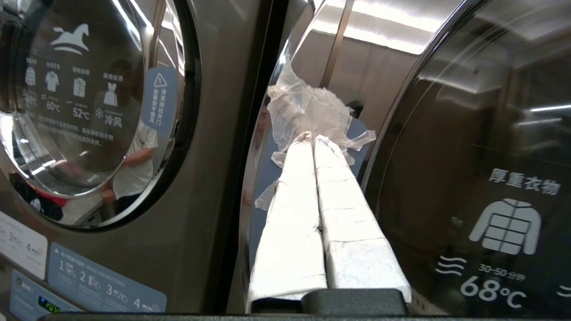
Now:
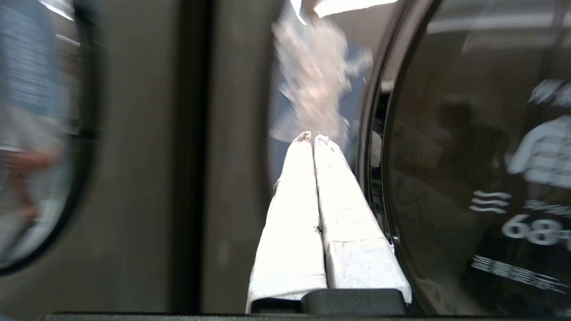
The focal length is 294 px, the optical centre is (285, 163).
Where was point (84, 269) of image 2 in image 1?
[164, 229]
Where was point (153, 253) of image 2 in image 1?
[212, 223]
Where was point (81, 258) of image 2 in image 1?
[164, 221]
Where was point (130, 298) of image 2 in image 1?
[192, 252]
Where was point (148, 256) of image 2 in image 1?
[208, 224]
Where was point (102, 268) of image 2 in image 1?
[177, 229]
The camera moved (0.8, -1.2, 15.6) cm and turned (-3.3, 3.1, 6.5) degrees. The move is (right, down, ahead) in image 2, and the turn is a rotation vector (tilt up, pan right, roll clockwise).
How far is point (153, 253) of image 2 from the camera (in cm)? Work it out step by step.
Same point in image 1: (212, 223)
Lens distortion: small
Corrected for the turn = (212, 223) rotated by (3.3, -3.1, -6.5) degrees = (202, 215)
Disparity in x = 202 - 153 = 49 px
Pixels from centre = 202 - 285 = -83 px
Depth = (focal length * move right - pixels from centre * move ahead) / disparity = (294 * 0.8 - (-83) * 15.6) / 49 = (235.2 - (-1294.8)) / 49 = 1530 / 49 = 31.2 cm
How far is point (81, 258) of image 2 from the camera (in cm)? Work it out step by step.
Same point in image 1: (164, 221)
Lens distortion: small
Corrected for the turn = (164, 221) rotated by (3.3, -3.1, -6.5) degrees = (153, 219)
Disparity in x = 153 - 81 = 72 px
Pixels from centre = 153 - 285 = -132 px
Depth = (focal length * move right - pixels from centre * move ahead) / disparity = (294 * 0.8 - (-132) * 15.6) / 72 = (235.2 - (-2059.2)) / 72 = 2294.4 / 72 = 31.9 cm
